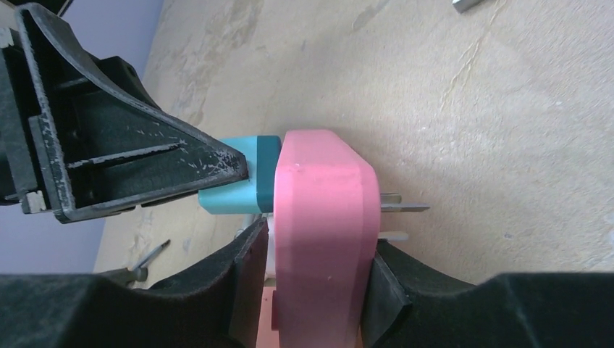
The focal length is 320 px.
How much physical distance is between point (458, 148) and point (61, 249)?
0.65 metres

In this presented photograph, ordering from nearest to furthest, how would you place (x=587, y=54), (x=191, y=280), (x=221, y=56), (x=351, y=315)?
(x=191, y=280)
(x=351, y=315)
(x=587, y=54)
(x=221, y=56)

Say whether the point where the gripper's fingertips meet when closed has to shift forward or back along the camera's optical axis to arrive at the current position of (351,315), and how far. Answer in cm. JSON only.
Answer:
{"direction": "back", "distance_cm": 4.1}

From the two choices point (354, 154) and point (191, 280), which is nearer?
point (191, 280)

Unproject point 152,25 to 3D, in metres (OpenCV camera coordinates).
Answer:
(-0.332, -0.317, 0.645)

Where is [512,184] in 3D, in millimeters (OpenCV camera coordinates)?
(89, 3, 139)

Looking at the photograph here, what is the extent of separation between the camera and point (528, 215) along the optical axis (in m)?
0.13

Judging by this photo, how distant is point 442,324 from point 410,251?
11.9 centimetres

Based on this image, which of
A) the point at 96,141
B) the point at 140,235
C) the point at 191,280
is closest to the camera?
the point at 191,280

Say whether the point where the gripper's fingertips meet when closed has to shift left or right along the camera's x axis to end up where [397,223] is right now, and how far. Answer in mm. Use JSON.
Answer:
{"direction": "right", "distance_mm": 49}

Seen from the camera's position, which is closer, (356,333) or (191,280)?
(191,280)

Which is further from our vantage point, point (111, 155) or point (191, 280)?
point (111, 155)

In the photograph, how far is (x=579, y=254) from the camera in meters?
0.12

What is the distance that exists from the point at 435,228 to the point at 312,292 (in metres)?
0.09

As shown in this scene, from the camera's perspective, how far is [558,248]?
4.86 inches

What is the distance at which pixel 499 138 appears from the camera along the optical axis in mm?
147

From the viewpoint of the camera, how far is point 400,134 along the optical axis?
0.18 meters

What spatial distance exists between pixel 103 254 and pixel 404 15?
22.75 inches

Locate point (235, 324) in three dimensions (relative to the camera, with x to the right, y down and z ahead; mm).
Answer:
(-22, 41, 89)

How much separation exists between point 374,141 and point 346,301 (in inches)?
4.56

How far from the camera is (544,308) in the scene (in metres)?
0.03

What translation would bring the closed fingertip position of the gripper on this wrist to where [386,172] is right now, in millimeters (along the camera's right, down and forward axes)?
(45, -29, 38)

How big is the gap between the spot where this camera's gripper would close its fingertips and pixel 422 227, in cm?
6.1

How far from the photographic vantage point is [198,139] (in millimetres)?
159

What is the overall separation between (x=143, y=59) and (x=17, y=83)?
1.859 feet

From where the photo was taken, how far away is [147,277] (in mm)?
385

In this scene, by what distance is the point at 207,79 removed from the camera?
0.40 m
